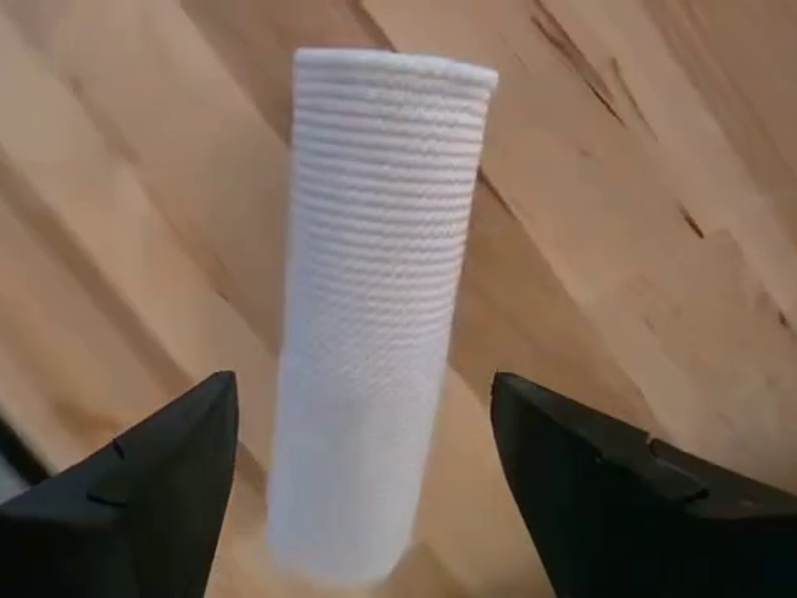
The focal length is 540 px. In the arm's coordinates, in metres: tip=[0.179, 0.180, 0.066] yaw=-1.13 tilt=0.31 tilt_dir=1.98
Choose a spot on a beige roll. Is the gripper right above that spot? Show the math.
Beige roll: at (371, 299)
Spot straight below the gripper: (411, 313)
Offset right in the image ~ -0.011 m
Offset up in the image ~ 0.004 m
Image right, in the arm's axes = (cos(yaw), sin(yaw)) = (cos(-1.13), sin(-1.13)) = (0.427, -0.904)
Image up, in the arm's axes = (-sin(yaw), cos(yaw)) = (0.904, 0.427)
Move = offset right * image right + offset up * image up = -0.011 * (0.427, -0.904) + 0.004 * (0.904, 0.427) = (-0.001, 0.012) m
Target = tip + move = (0.179, 0.180) + (-0.001, 0.012) = (0.178, 0.192) m
Length of the move = sqrt((-0.001)**2 + 0.012**2) = 0.012 m
Lined up (within 0.02 m)? 0.012 < 0.02, so yes
